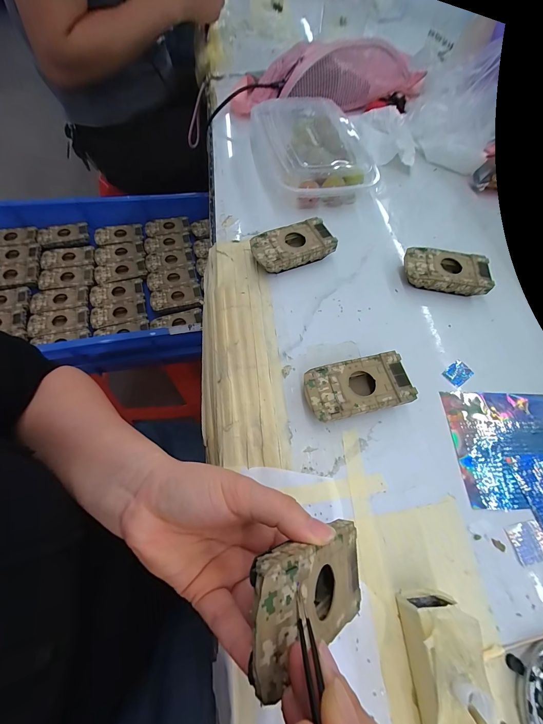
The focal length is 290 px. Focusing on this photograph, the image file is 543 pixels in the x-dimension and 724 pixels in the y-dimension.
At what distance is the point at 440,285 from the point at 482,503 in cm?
22.7

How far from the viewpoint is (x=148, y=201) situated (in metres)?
0.614

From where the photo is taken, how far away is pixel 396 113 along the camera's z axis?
0.480 metres

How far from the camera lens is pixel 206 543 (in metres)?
0.187

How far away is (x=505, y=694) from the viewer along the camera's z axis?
0.198 m

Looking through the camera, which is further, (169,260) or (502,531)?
(169,260)

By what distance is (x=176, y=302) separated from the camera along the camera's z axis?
570mm

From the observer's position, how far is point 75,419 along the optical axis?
0.237m

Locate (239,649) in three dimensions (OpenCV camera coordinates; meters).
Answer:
(-0.015, 0.141, 0.143)

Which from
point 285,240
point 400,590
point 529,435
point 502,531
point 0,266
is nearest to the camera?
point 400,590

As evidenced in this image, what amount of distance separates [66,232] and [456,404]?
2.499 ft

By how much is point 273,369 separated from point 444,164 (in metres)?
0.455

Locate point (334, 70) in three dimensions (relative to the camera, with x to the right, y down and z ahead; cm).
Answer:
(10.0, -46.2, 46.5)

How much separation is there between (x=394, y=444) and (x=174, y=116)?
2.973 ft

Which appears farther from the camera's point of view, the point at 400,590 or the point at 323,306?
the point at 323,306

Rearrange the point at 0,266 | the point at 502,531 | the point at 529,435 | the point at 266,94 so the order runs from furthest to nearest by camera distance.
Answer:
the point at 0,266
the point at 266,94
the point at 529,435
the point at 502,531

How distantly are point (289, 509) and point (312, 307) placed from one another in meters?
0.229

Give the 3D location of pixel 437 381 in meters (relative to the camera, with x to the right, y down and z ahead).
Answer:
(0.170, 0.020, 0.301)

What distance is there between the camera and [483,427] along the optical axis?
281 millimetres

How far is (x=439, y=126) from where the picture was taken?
0.431 metres

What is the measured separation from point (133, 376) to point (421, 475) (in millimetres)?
655

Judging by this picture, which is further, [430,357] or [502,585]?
[430,357]

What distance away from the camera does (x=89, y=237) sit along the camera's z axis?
62.6 centimetres
